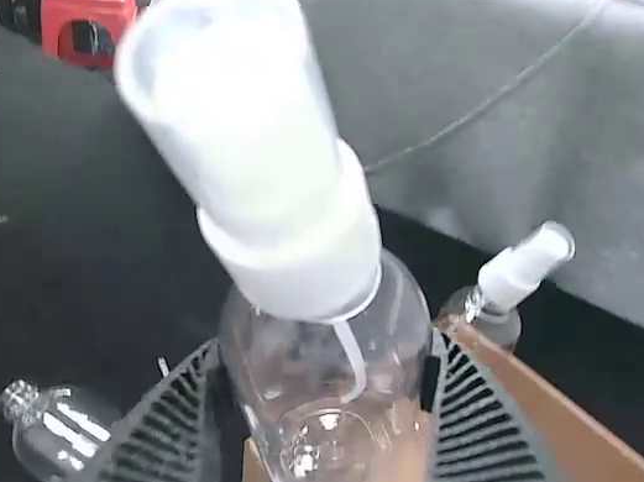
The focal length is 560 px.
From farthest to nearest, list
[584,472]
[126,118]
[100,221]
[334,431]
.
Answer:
[126,118] → [100,221] → [584,472] → [334,431]

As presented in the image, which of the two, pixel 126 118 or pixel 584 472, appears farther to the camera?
pixel 126 118

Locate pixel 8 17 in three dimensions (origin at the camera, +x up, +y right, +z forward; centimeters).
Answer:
(64.9, -91.4, 167.3)

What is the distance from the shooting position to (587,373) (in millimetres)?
364

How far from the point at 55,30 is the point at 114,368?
1.452 metres

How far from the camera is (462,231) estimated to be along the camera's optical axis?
47.4 cm

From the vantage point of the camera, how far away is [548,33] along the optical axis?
0.351 meters

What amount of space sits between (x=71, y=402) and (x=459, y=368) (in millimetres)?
210

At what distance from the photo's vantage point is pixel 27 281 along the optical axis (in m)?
0.355

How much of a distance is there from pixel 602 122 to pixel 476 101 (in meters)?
0.086

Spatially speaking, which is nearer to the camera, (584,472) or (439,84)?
(584,472)

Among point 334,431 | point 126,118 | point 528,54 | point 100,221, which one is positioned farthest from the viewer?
point 126,118

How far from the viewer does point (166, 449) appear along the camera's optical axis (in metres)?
0.094

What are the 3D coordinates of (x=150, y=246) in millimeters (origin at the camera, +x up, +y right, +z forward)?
(-4, -120, 396)

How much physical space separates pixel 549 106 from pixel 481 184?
79 mm

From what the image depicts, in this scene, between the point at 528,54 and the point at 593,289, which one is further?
the point at 593,289

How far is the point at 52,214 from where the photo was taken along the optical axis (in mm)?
407

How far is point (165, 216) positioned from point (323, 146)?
375mm

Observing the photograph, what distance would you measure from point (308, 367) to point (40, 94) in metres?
0.527

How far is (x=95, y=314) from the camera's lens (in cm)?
34.2

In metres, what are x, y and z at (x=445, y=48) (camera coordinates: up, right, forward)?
(0.127, 0.082, 0.375)

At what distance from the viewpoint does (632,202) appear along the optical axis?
0.411m

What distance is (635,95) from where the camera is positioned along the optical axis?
1.204 feet
